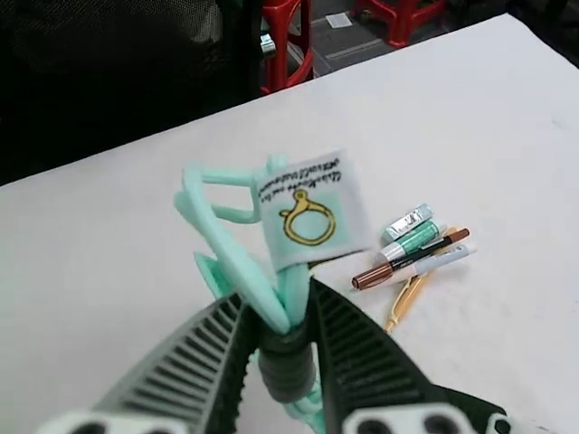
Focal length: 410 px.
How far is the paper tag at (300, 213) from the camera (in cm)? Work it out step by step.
Real size ≈ 2.9 cm
Edges: (262, 223), (360, 198)
Size in pixels = sqrt((360 - 262)^2 + (223 - 198)^2) = 101 px
Depth = focal length * real size / size in pixels = 410 * 2.9 / 101 = 11.8 cm
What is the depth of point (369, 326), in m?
0.108
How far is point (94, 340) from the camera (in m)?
0.352
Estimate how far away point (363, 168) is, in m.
0.453
